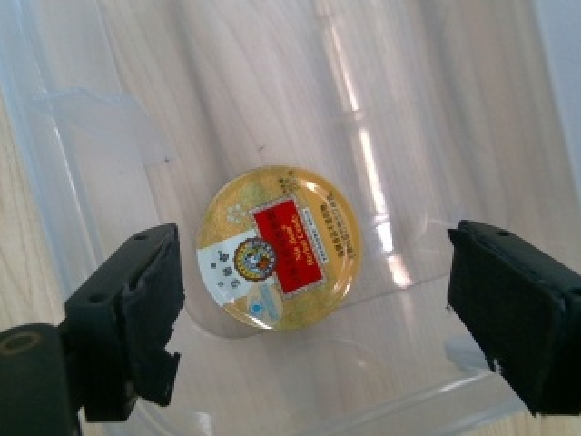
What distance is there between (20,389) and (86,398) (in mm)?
16

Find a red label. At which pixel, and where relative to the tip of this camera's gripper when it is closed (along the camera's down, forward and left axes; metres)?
(280, 247), offset (0.006, 0.050, 0.011)

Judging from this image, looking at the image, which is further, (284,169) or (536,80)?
(536,80)

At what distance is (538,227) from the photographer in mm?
211

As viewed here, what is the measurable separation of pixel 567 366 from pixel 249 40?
6.90 inches

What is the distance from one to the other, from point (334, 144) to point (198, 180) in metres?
0.068

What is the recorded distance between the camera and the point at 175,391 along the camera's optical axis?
0.184 meters

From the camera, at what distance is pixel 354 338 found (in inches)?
7.75

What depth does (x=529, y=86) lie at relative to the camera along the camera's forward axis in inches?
8.20

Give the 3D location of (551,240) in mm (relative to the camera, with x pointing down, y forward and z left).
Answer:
(12, 213, -140)

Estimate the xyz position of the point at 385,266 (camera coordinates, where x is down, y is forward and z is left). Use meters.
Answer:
(0.024, 0.198, -0.048)

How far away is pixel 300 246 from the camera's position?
0.164 m

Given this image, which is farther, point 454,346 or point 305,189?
point 454,346

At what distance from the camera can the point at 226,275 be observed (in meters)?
0.161

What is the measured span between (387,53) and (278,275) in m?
0.123

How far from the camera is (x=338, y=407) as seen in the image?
19.6cm

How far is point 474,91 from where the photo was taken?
0.668ft

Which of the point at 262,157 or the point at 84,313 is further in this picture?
the point at 262,157
